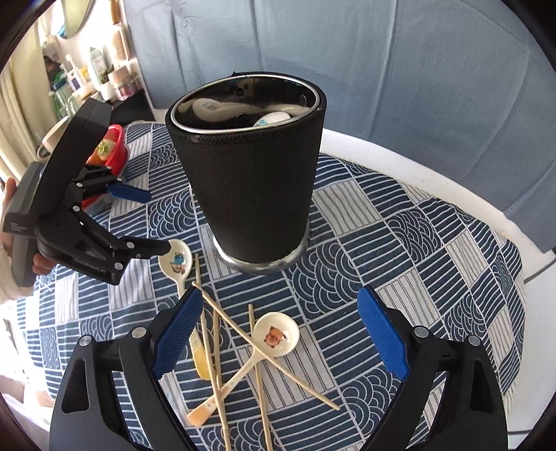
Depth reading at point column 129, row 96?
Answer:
approx. 0.390m
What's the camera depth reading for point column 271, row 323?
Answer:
approx. 0.186m
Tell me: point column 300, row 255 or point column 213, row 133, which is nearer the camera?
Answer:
point column 213, row 133
